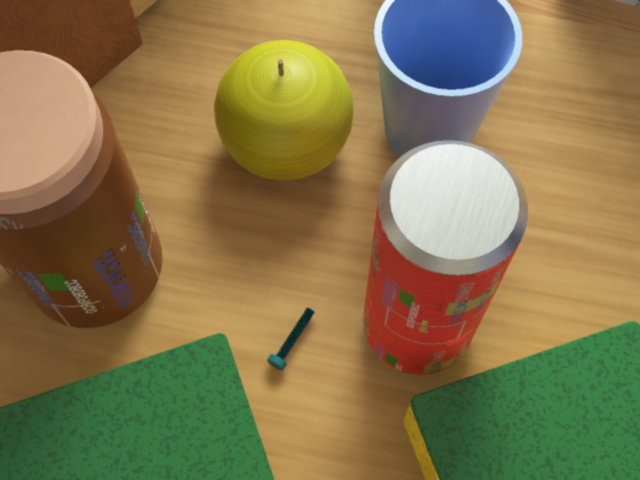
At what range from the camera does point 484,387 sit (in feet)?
1.253

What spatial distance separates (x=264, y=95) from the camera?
0.416 metres

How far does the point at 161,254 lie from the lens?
1.448 ft

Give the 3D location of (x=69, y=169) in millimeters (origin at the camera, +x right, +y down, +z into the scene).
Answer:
(-88, -25, 315)

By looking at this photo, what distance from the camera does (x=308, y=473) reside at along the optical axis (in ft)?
1.335

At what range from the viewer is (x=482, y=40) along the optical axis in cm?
43.6

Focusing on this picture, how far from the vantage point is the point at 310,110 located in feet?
1.369

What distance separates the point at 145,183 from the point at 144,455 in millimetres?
153

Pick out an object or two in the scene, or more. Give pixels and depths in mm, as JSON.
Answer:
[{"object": "can", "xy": [439, 252], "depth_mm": 305}]

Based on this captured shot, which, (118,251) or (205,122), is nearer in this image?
(118,251)

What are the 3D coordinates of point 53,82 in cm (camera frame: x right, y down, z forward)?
(-9.8, -5.8, 32.8)

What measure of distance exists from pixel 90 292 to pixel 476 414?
0.571ft

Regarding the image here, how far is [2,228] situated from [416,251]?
15.0 centimetres

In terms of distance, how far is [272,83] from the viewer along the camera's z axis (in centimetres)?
41.7

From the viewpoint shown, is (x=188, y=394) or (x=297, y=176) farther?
(x=297, y=176)

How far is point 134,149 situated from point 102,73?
0.050 metres

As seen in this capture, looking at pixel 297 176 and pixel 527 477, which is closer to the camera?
pixel 527 477

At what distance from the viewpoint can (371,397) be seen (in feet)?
1.381
